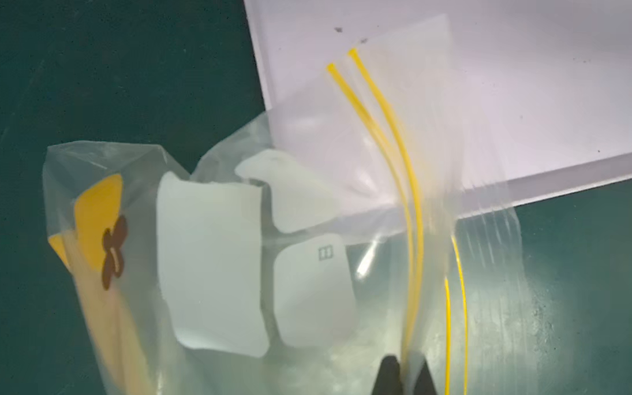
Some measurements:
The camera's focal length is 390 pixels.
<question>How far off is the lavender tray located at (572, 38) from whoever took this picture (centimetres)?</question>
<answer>19.8 centimetres</answer>
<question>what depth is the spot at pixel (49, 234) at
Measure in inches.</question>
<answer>9.1 inches</answer>
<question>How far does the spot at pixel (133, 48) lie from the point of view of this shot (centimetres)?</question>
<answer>21.1 centimetres</answer>
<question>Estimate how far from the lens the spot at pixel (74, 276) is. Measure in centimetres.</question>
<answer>23.4 centimetres</answer>
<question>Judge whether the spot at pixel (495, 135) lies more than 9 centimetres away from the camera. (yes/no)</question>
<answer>yes</answer>
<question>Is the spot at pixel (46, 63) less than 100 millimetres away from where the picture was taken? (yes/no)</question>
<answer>no</answer>
